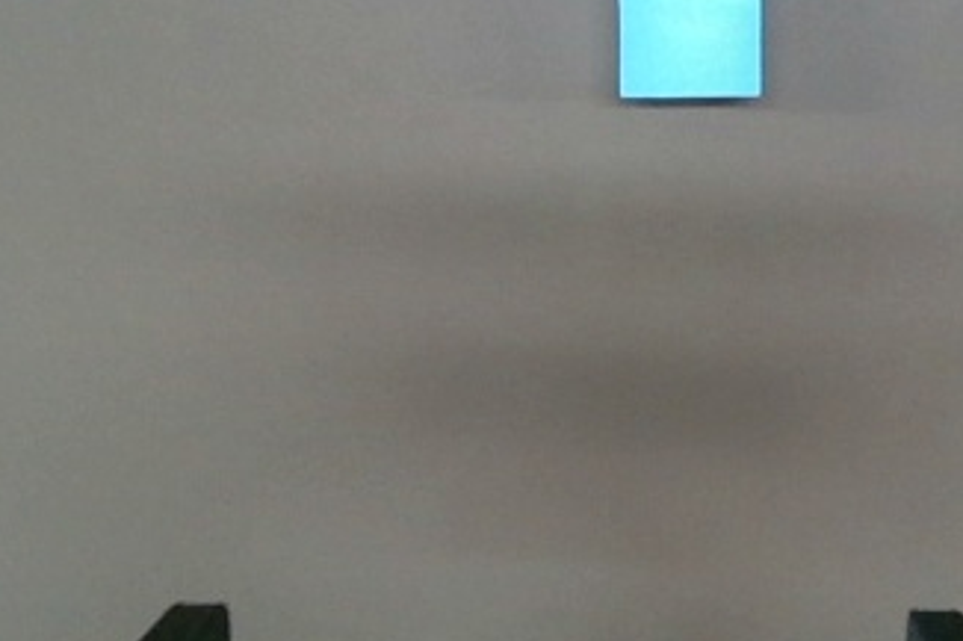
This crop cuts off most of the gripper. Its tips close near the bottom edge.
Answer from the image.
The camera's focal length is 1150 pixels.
> From the wrist camera view, is the light blue block at (689, 1) on the gripper's left side?
[A] Yes [B] No
[B] No
> In the wrist camera, up or down from the end effector centerline, how far is the light blue block at (689, 1)?
[A] down: 118 mm [B] up: 118 mm
[B] up: 118 mm
> What's the remaining forward stroke to the light blue block at (689, 1)?
[A] 171 mm [B] 490 mm [C] 345 mm [D] 242 mm
[C] 345 mm
